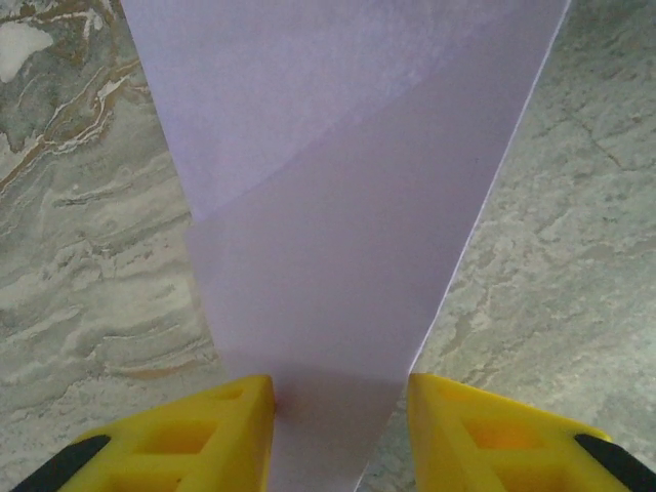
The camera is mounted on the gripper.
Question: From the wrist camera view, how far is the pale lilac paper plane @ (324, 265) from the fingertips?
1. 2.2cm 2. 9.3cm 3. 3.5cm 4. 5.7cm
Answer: 3. 3.5cm

